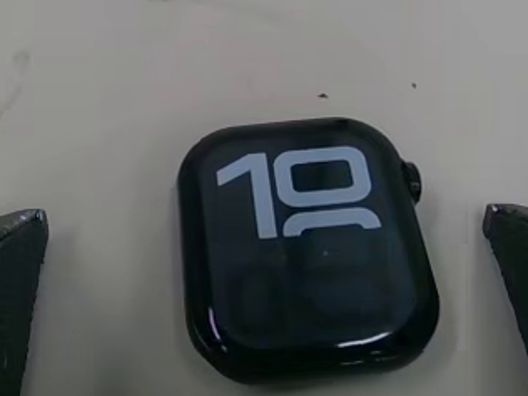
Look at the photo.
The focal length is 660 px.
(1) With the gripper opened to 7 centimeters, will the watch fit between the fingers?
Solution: yes
